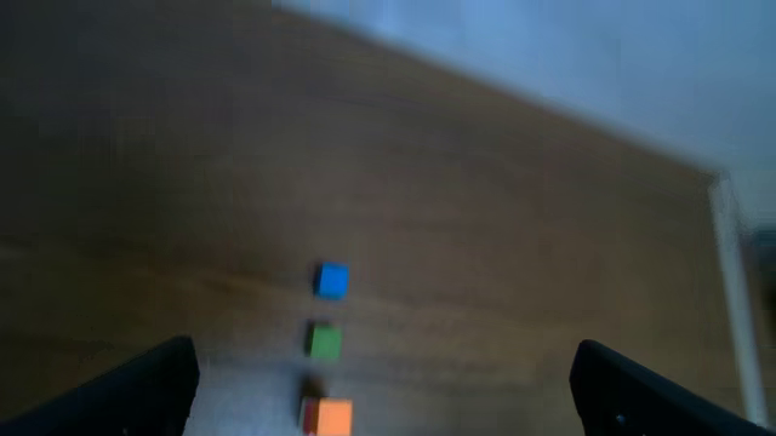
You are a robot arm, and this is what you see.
Input: Could you tell me the width of the blue cube at (332, 281)?
Output: 3.1 cm.
Input: Let me know the depth of the blue cube at (332, 281).
Output: 40.0 cm.
Input: How far into the scene is the green cube at (323, 342), counting from the camera?
Output: 37.4 cm.
Input: So how far away from us is the orange cube at (327, 417) in this picture?
Output: 31.1 cm.
